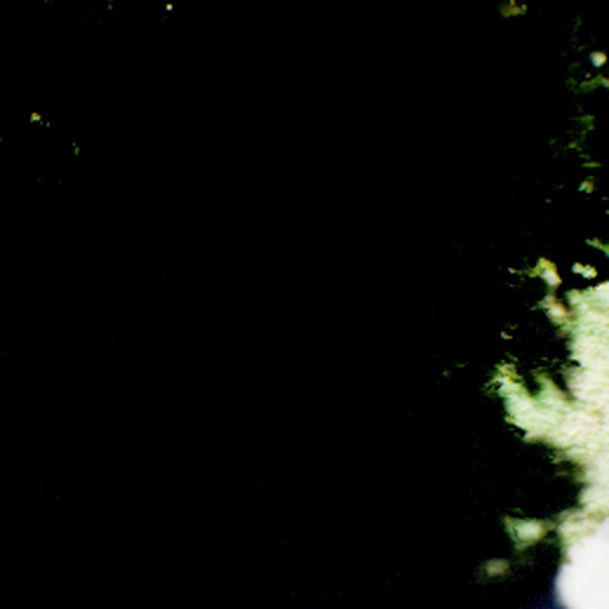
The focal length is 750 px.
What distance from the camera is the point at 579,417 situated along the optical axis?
5.25 metres

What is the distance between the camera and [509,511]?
15.4ft

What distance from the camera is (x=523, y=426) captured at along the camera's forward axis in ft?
16.8

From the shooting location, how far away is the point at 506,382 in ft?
17.5

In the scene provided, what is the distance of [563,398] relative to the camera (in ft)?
17.5
